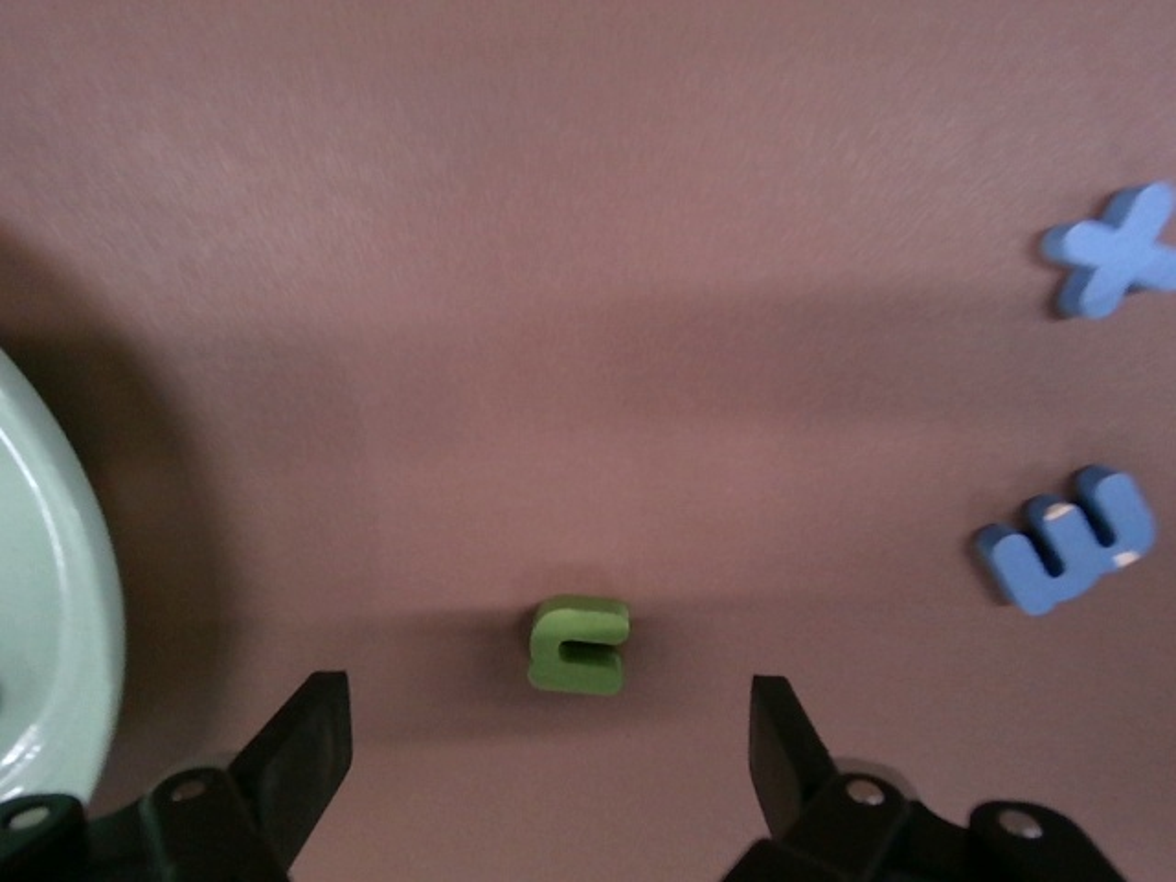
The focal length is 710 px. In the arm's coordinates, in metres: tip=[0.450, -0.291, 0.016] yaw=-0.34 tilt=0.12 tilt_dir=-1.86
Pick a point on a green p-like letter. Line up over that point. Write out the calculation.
Green p-like letter: pixel (577, 629)
Where the gripper would land: (552, 685)
Gap right in the picture ~ 0.006 m
Gap up in the picture ~ 0.015 m
Picture right, in the arm's axes = (cos(yaw), sin(yaw)) = (cos(-0.34), sin(-0.34)) = (0.943, -0.333)
Picture up, in the arm's axes = (-sin(yaw), cos(yaw)) = (0.333, 0.943)
Move = gap right * picture right + gap up * picture up = 0.006 * (0.943, -0.333) + 0.015 * (0.333, 0.943) = (0.011, 0.012) m
Goal = tip + move = (0.450, -0.291) + (0.011, 0.012) = (0.461, -0.279) m
Length of the move = sqrt(0.011**2 + 0.012**2) = 0.016 m
Lined up to begin with (within 0.02 m)? 0.016 < 0.02, so yes
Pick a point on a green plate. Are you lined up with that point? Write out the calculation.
Green plate: pixel (43, 763)
Where the gripper would land: (552, 685)
Gap right in the picture ~ -0.129 m
Gap up in the picture ~ -0.017 m
Picture right, in the arm's axes = (cos(yaw), sin(yaw)) = (cos(-0.34), sin(-0.34)) = (0.943, -0.333)
Picture up, in the arm's axes = (-sin(yaw), cos(yaw)) = (0.333, 0.943)
Move = gap right * picture right + gap up * picture up = -0.129 * (0.943, -0.333) + (-0.017) * (0.333, 0.943) = (-0.127, 0.027) m
Goal = tip + move = (0.450, -0.291) + (-0.127, 0.027) = (0.323, -0.264) m
Length of the move = sqrt((-0.127)**2 + 0.027**2) = 0.130 m
Lined up (within 0.02 m)? 0.130 >= 0.02, so no
